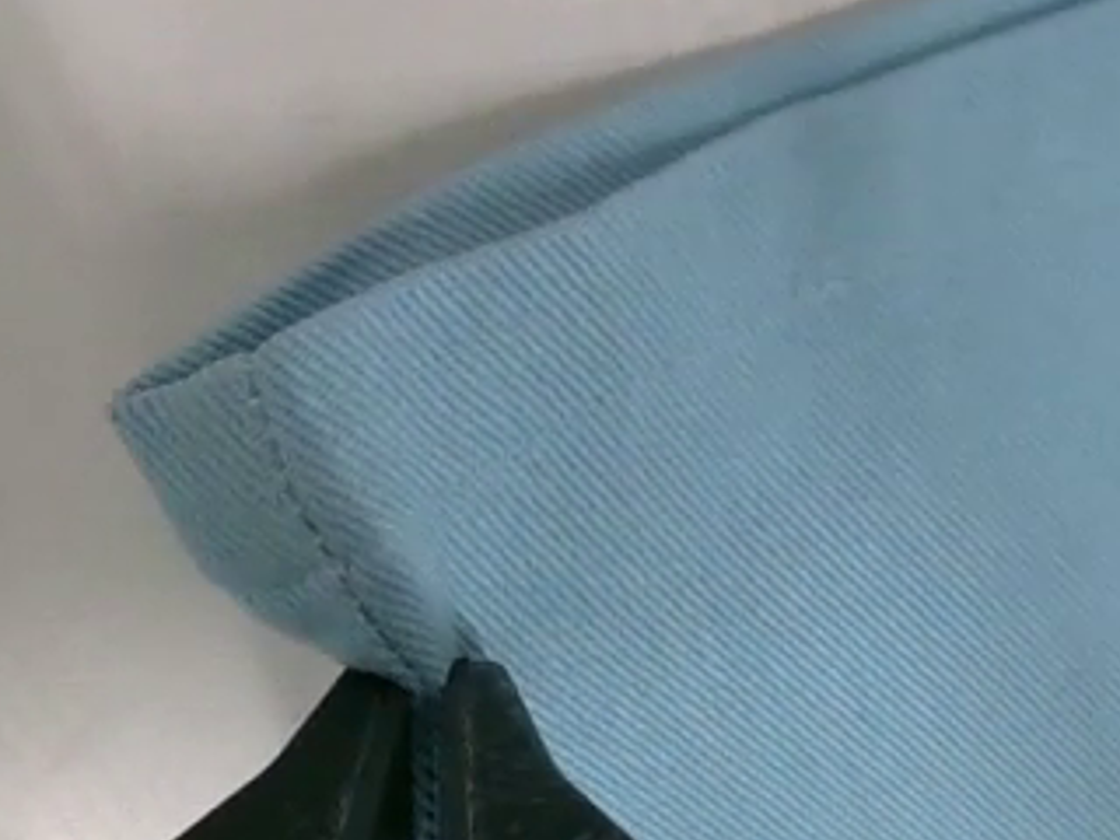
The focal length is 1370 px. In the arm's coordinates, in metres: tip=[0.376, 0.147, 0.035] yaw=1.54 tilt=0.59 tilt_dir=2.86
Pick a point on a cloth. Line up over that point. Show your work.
Cloth: at (1037, 376)
Where the gripper would land: (413, 620)
Gap right in the image ≈ 0.076 m
Gap up in the image ≈ 0.027 m
Image right, in the arm's axes = (cos(yaw), sin(yaw)) = (cos(1.54), sin(1.54)) = (0.031, 1.000)
Image up, in the arm's axes = (-sin(yaw), cos(yaw)) = (-1.000, 0.031)
Move = gap right × image right + gap up × image up = 0.076 × (0.031, 1.000) + 0.027 × (-1.000, 0.031) = (-0.025, 0.077) m
Goal = tip + move = (0.376, 0.147) + (-0.025, 0.077) = (0.351, 0.224) m
Distance to move = √((-0.025)² + 0.077²) = 0.081 m
Already lined up (within 0.02 m)? 0.081 ≥ 0.02, so no
